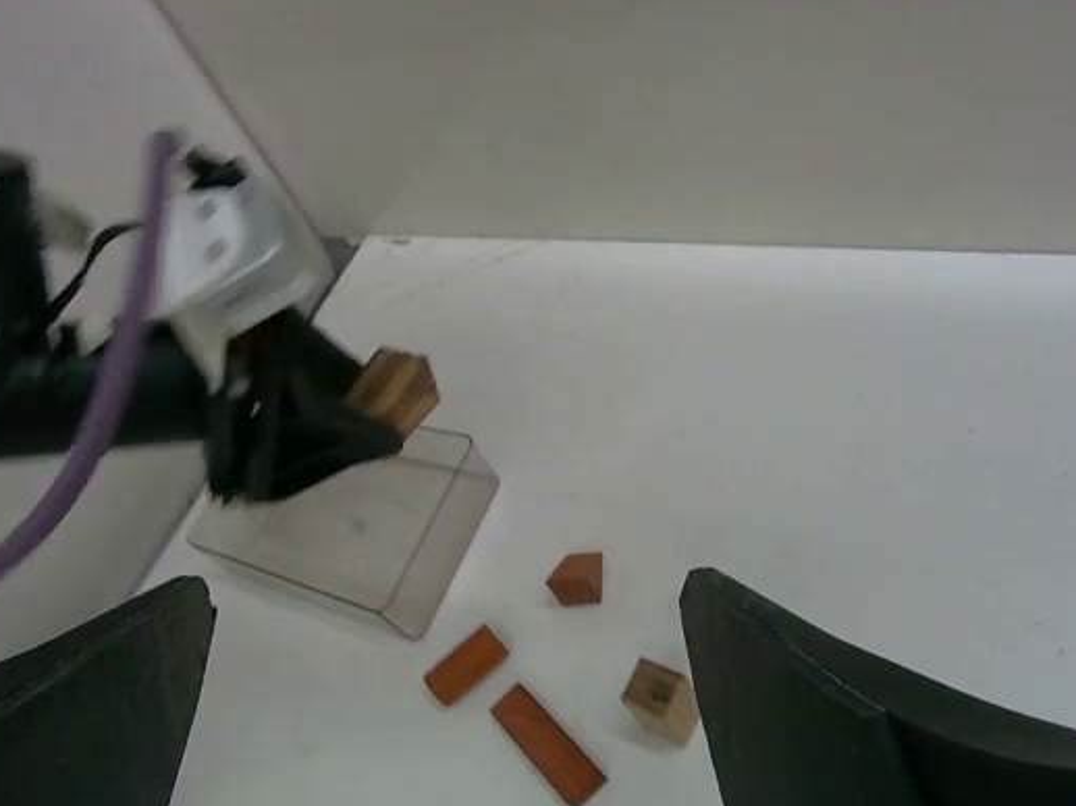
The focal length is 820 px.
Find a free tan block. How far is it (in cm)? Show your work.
Location: (563, 765)
Edges: (502, 696), (591, 795)
Apparent span = √((591 - 502)² + (795 - 696)²) = 133 px
Actual span ≈ 8.9 cm
Distance from the camera = focal length × actual span / apparent span = 820 × 8.9 / 133 = 54.9 cm
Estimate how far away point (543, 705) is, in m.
0.57
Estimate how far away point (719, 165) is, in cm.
65.6
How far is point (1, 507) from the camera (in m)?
0.75
